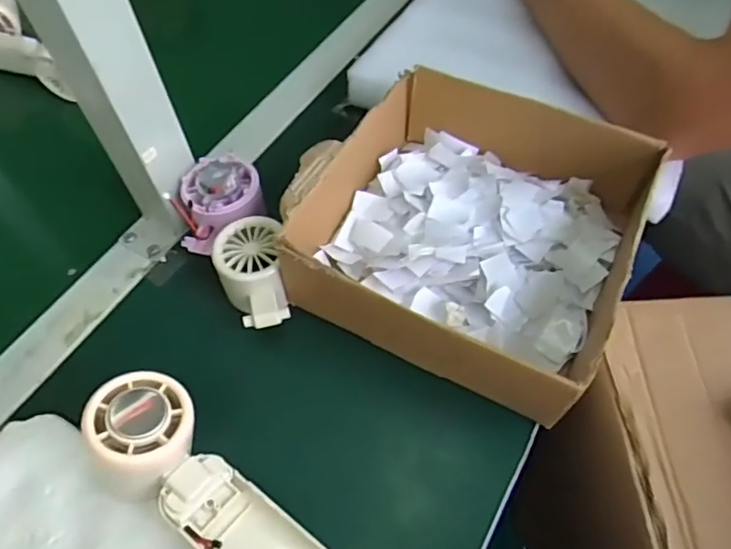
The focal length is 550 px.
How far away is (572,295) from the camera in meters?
0.38

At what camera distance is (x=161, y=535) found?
30.9 cm

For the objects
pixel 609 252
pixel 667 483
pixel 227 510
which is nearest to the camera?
pixel 227 510

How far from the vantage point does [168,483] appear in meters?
0.30

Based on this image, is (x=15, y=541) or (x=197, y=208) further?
(x=197, y=208)

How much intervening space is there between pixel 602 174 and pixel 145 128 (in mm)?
329

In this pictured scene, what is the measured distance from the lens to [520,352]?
1.239 feet

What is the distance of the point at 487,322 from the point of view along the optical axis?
37.6 cm

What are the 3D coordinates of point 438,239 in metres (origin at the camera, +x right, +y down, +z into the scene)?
(0.052, -0.025, 0.392)

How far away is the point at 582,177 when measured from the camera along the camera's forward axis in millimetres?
429

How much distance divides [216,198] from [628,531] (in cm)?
34.8

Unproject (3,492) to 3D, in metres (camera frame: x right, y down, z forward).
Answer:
(-0.213, 0.129, 0.327)

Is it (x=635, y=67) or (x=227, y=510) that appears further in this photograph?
(x=635, y=67)

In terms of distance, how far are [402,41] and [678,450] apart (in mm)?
402

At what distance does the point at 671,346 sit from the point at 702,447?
0.07 metres

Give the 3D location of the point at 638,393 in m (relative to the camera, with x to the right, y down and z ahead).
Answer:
(0.182, 0.079, 0.370)

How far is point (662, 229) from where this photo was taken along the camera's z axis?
75.8 centimetres

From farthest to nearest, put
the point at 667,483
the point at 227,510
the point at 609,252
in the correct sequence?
the point at 609,252 > the point at 667,483 > the point at 227,510

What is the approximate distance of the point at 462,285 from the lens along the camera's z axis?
1.287 feet

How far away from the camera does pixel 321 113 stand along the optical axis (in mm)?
523

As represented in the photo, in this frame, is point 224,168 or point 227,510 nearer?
point 227,510

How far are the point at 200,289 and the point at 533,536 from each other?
31.7 centimetres

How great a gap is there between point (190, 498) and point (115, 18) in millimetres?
270
